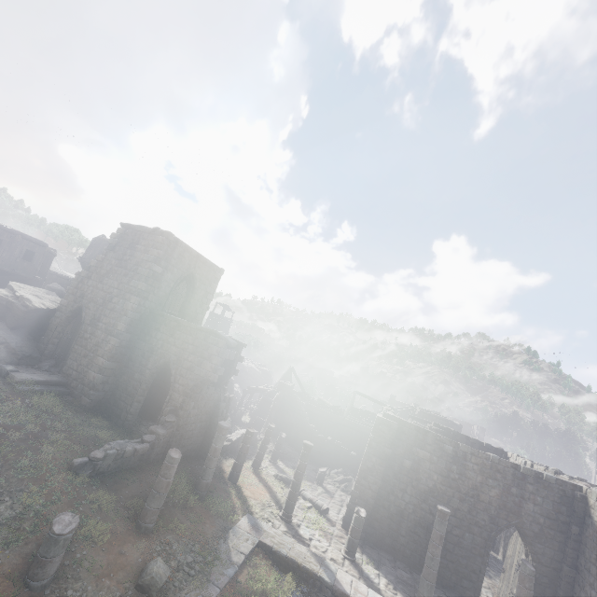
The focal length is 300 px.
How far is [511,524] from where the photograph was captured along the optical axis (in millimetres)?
15250

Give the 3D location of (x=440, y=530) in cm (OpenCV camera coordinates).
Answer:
(647, 1054, 1357)

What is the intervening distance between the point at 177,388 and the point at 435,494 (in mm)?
15150

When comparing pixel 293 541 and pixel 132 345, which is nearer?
pixel 293 541

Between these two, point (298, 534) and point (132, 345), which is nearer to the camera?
point (298, 534)

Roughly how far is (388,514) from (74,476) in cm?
1557

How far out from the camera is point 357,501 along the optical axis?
17.1 m

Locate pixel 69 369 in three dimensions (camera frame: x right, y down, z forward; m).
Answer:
(-12.86, 4.01, 16.77)

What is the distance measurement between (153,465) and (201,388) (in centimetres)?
383

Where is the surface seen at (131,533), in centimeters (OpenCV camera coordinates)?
(-564, 790, 1005)

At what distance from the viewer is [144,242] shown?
1797 cm

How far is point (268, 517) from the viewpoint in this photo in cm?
1514

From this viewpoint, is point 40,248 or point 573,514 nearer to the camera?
point 573,514

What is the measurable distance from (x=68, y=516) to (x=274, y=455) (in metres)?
17.3

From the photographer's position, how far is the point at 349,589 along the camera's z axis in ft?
38.7

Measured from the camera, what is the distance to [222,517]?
1338cm

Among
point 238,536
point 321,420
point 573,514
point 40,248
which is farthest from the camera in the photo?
point 321,420

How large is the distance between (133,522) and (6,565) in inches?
142

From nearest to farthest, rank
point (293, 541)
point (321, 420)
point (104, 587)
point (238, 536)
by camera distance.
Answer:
point (104, 587)
point (238, 536)
point (293, 541)
point (321, 420)

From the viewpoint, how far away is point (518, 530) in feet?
50.2

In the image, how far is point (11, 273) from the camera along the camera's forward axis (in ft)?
84.8

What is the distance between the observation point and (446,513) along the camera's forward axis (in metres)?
13.6

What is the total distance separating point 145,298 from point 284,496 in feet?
46.7
